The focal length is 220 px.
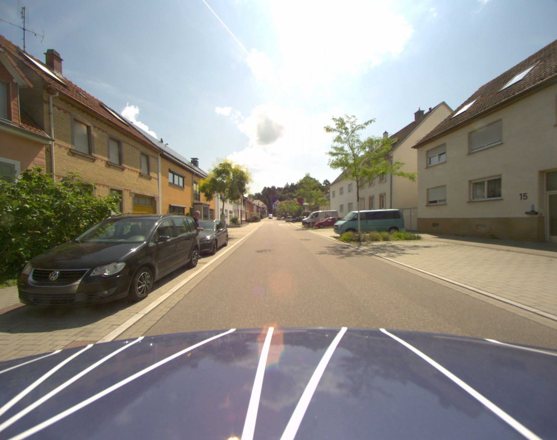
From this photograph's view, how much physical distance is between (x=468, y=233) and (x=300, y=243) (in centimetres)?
1000

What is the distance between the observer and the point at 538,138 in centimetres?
1001

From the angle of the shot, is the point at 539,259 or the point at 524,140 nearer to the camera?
the point at 539,259

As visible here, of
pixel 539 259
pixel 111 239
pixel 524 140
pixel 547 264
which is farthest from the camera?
pixel 524 140

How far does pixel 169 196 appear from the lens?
18.2 m

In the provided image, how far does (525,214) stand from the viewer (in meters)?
10.5

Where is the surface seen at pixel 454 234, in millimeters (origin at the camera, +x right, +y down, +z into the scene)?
(11241, 926, 14271)

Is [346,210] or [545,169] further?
[346,210]

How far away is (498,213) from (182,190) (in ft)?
75.4

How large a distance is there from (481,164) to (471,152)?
1.15 meters

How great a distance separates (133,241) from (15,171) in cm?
631

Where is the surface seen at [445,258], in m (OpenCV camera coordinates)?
(6.07, 1.42, 8.14)

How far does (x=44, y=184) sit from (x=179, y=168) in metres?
15.1

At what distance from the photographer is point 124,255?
3906 millimetres

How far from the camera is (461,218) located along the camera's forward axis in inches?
546

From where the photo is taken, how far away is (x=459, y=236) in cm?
1395

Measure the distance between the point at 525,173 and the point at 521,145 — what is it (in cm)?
136

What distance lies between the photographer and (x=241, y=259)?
28.4 ft

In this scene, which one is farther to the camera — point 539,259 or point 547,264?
point 539,259

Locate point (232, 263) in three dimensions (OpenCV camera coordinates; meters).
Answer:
(-1.74, 1.61, 8.01)

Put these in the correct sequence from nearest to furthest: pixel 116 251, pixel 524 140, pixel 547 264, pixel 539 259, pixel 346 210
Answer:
pixel 116 251 < pixel 547 264 < pixel 539 259 < pixel 524 140 < pixel 346 210

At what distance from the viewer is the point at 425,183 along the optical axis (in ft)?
55.6

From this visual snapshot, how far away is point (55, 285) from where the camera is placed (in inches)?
122
